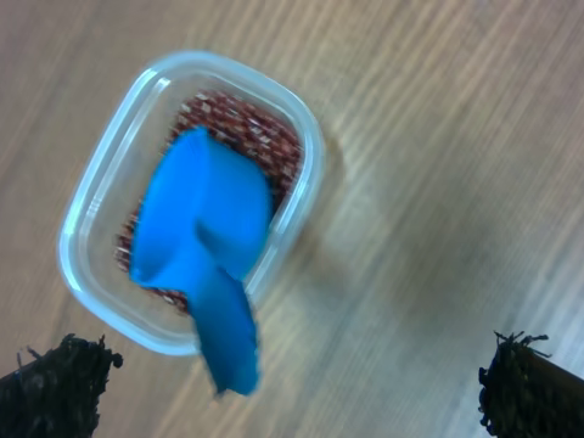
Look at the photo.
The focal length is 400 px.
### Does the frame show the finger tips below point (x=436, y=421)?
No

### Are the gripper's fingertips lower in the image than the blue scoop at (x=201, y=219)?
Yes

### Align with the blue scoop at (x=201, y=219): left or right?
Left

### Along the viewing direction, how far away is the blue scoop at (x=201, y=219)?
18.7 centimetres

